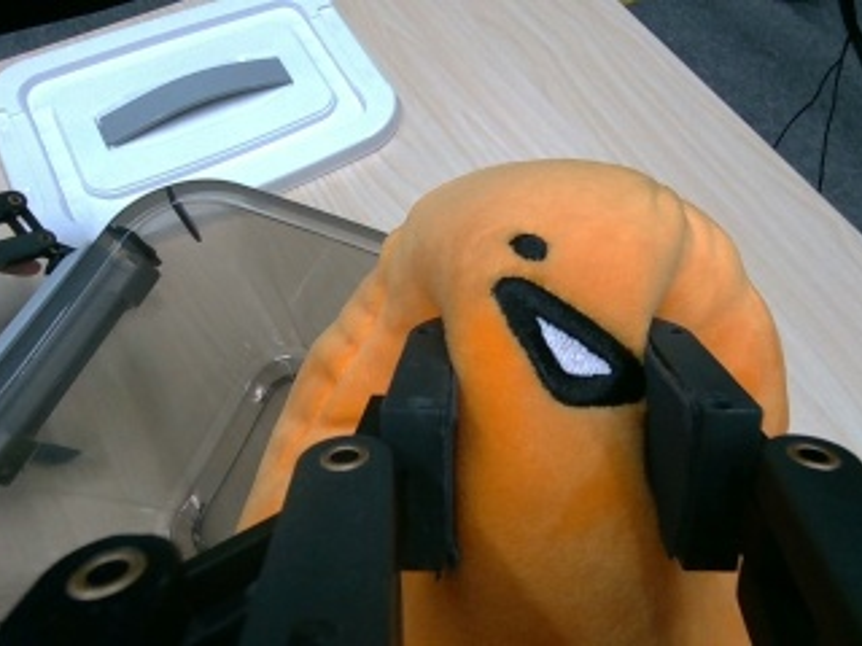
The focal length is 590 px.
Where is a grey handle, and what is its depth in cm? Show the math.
Location: (233, 79)
Edge pixels: (99, 129), (281, 63)
Size in the image = √((281 - 99)² + (129 - 63)²) = 194 px
Real size ≈ 12.5 cm
Distance from the camera = focal length × real size / size in the image = 590 × 12.5 / 194 = 38.0 cm
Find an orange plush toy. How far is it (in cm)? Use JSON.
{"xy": [577, 574], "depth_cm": 8.2}
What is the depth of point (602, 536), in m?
0.08
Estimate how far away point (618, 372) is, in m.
0.09
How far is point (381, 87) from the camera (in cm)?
40.6
